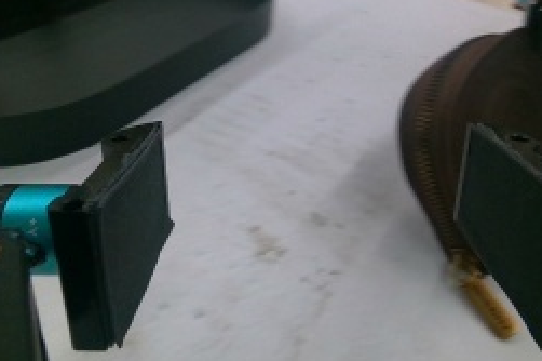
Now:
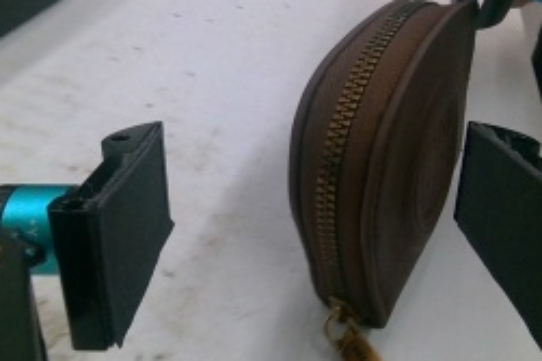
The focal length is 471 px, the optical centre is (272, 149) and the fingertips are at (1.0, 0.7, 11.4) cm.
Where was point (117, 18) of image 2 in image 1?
[295, 60]
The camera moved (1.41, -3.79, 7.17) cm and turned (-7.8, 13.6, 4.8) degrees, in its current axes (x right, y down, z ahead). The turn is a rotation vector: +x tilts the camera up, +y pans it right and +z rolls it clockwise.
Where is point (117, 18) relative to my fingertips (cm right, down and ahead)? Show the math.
In image 1: (295, 60)
Lens distortion: small
With the camera's turn undone = (295, 60) rotated by (7.8, -13.6, -4.8) degrees = (170, -8)
Disparity in x = 170 - 117 = 53 px
Pixels from centre = 170 - 272 = -102 px
Depth = (focal length * move right - pixels from centre * move ahead) / disparity = (471 * 1.41 - (-102) * 7.17) / 53 = (664.11 - (-731.34)) / 53 = 1395.45 / 53 = 26.3 cm
Right of the camera = (x - centre x) * depth / focal length = (117 - 272) * 26.3 / 471 = -8.7 cm
Down from the camera = (y - centre y) * depth / focal length = (18 - 149) * 26.3 / 471 = -7.3 cm
From the fingertips = (right, down, depth) - fingertips = (-8.7, -7.3, 26.3) - (1.0, 0.7, 11.4) = (-9.7, -8.0, 14.9) cm
Between the fingers? no
